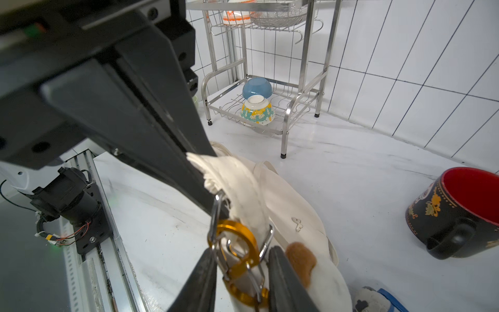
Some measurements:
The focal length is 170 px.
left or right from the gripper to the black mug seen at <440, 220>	Right
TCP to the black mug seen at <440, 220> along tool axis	15.0 cm
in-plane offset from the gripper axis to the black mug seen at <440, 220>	Right by 32.1 cm, down by 12.5 cm
